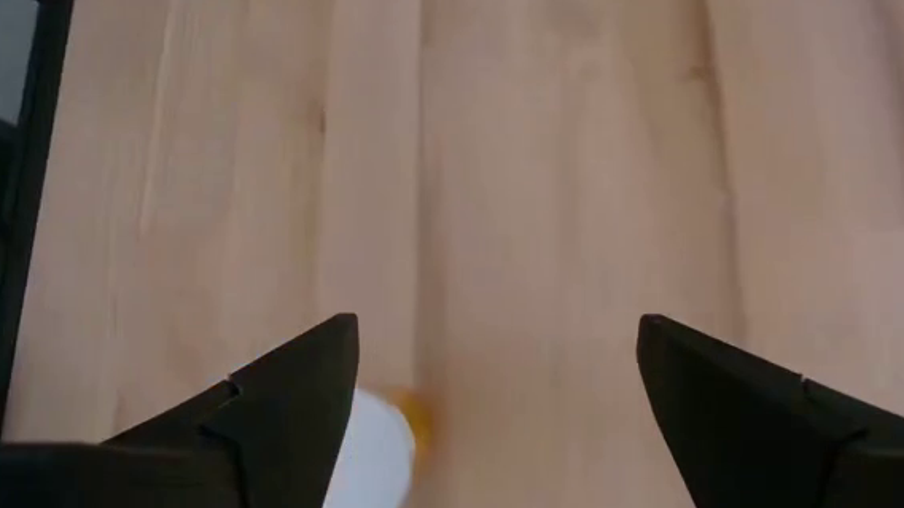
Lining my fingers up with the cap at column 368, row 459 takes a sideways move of thirty-seven millimetres to the left.
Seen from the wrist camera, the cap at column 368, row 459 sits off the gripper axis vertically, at fifty-eight millimetres down.
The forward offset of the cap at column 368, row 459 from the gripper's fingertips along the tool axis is twenty-six millimetres.
